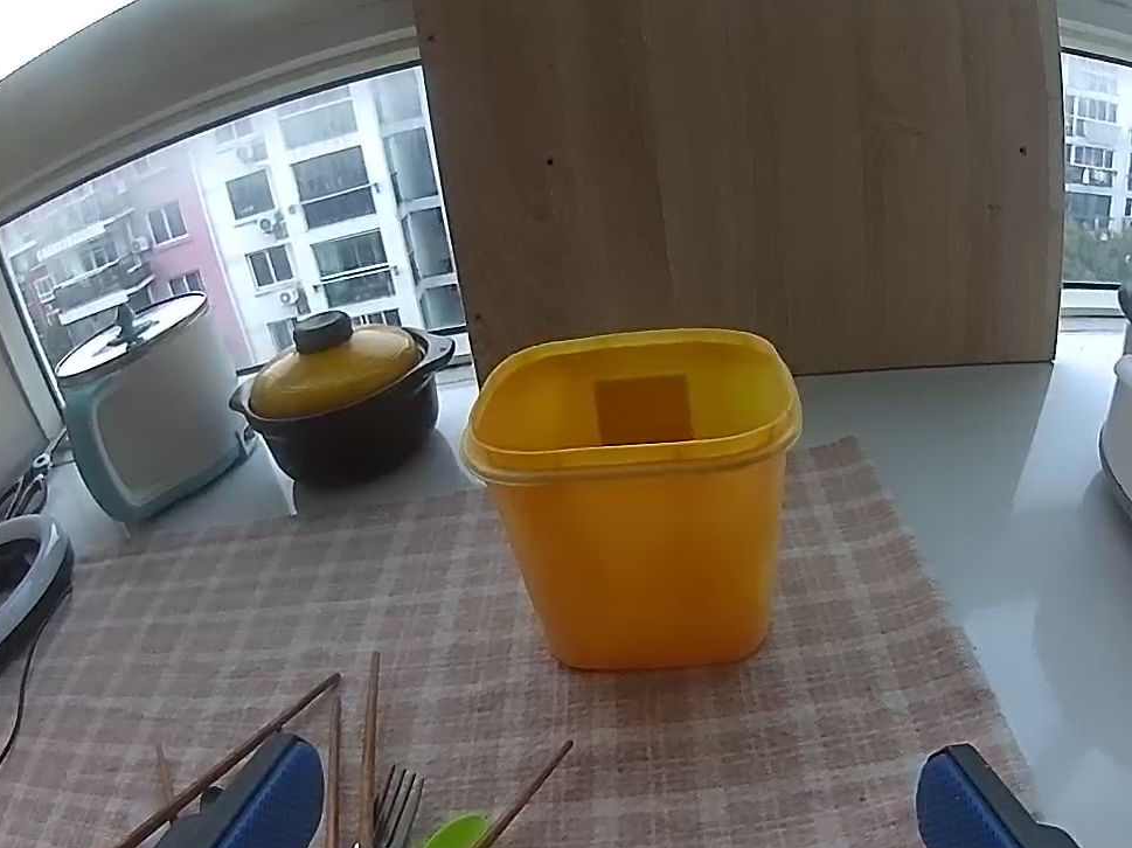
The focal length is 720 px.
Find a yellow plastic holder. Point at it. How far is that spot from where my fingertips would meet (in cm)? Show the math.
Where the fingertips would meet: pixel (622, 728), depth ≈ 12.9 cm
Yellow plastic holder: pixel (631, 459), depth ≈ 27.4 cm
Ahead = object depth − fingertip depth = 27.4 − 12.9 = 14.5 cm
Right of the fingertips ≈ 0.5 cm
Down from the fingertips ≈ -6.4 cm
Total distance = √(ahead² + right² + down²) = √(14.5² + 0.5² + (-6.4)²) = 15.9 cm
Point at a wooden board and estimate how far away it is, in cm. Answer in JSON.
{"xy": [786, 126], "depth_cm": 49.9}
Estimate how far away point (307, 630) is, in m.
0.42
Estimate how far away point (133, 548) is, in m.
0.52
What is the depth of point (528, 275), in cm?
56.4
